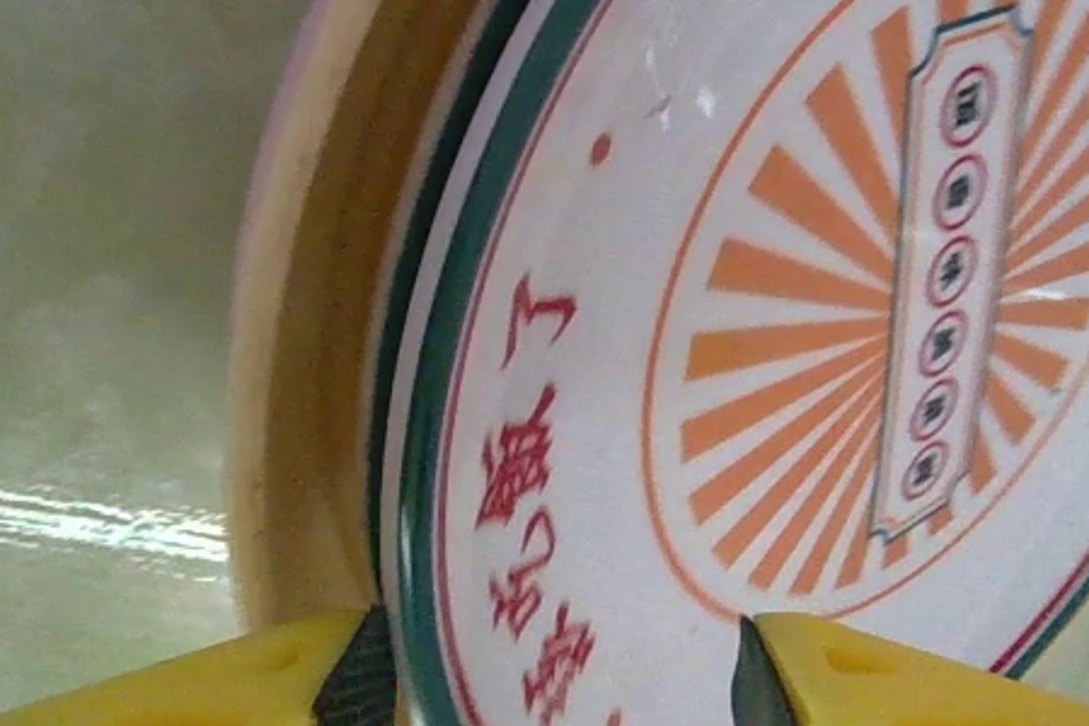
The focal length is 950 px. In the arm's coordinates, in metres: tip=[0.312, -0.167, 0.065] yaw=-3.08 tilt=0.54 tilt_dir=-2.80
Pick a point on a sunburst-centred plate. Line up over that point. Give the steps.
Sunburst-centred plate: pixel (869, 204)
Spot straight below the gripper: (503, 528)
Offset right in the picture ≈ 0.062 m
Offset up in the picture ≈ 0.027 m
Picture right, in the arm's axes = (cos(yaw), sin(yaw)) = (cos(-3.08), sin(-3.08)) = (-0.998, -0.062)
Picture up, in the arm's axes = (-sin(yaw), cos(yaw)) = (0.062, -0.998)
Move = offset right × picture right + offset up × picture up = 0.062 × (-0.998, -0.062) + 0.027 × (0.062, -0.998) = (-0.060, -0.031) m
Target = tip + move = (0.312, -0.167) + (-0.060, -0.031) = (0.252, -0.198) m
Length of the move = √((-0.060)² + (-0.031)²) = 0.068 m
Lined up before the move (within 0.02 m)? 0.068 ≥ 0.02, so no
